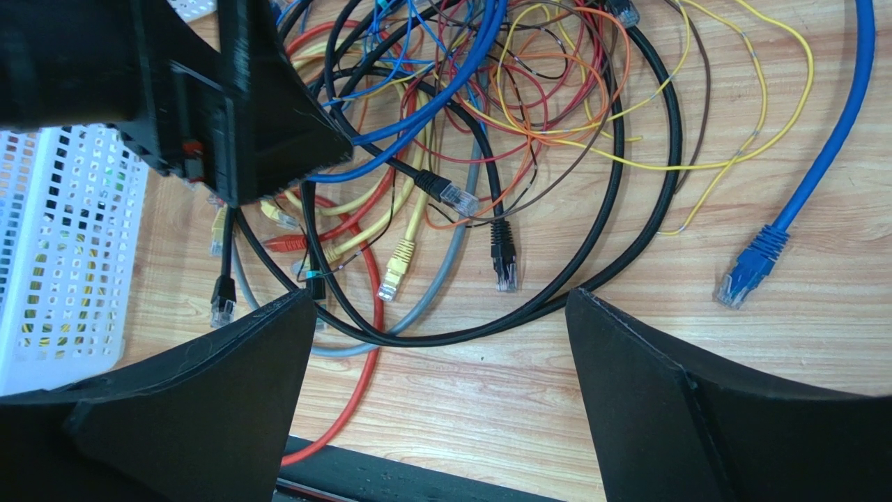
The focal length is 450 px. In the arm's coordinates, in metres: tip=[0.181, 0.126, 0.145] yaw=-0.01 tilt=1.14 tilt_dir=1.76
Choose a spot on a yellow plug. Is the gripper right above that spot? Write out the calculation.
Yellow plug: pixel (398, 265)
Where the gripper would land: (526, 321)
Gap right in the picture ≈ -0.084 m
Gap up in the picture ≈ 0.038 m
Picture right, in the arm's axes = (cos(yaw), sin(yaw)) = (cos(-0.01), sin(-0.01)) = (1.000, -0.010)
Picture up, in the arm's axes = (-sin(yaw), cos(yaw)) = (0.010, 1.000)
Move = gap right * picture right + gap up * picture up = -0.084 * (1.000, -0.010) + 0.038 * (0.010, 1.000) = (-0.084, 0.039) m
New position = tip + move = (0.181, 0.126) + (-0.084, 0.039) = (0.097, 0.165) m
Length of the move = sqrt((-0.084)^2 + 0.039^2) = 0.093 m
Lined up (within 0.02 m)? 0.093 >= 0.02, so no
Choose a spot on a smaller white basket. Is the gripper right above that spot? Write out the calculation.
Smaller white basket: pixel (72, 176)
Where the gripper would land: (526, 321)
Gap right in the picture ≈ -0.343 m
Gap up in the picture ≈ 0.119 m
Picture right, in the arm's axes = (cos(yaw), sin(yaw)) = (cos(-0.01), sin(-0.01)) = (1.000, -0.010)
Picture up, in the arm's axes = (-sin(yaw), cos(yaw)) = (0.010, 1.000)
Move = gap right * picture right + gap up * picture up = -0.343 * (1.000, -0.010) + 0.119 * (0.010, 1.000) = (-0.342, 0.122) m
New position = tip + move = (0.181, 0.126) + (-0.342, 0.122) = (-0.161, 0.248) m
Length of the move = sqrt((-0.342)^2 + 0.122^2) = 0.363 m
Lined up (within 0.02 m)? 0.363 >= 0.02, so no
